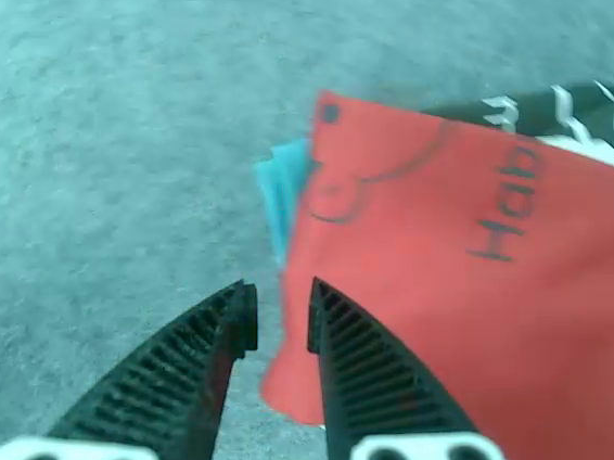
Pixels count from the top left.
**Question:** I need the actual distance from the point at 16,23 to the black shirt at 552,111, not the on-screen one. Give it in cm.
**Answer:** 27.8 centimetres

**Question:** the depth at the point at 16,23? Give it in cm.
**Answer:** 25.4 centimetres

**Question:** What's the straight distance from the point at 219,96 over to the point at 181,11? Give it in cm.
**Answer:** 4.8 centimetres

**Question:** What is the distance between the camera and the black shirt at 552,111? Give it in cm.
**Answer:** 24.9 centimetres

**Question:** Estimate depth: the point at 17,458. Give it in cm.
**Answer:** 7.1 centimetres

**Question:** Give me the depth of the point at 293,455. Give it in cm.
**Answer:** 27.2 centimetres

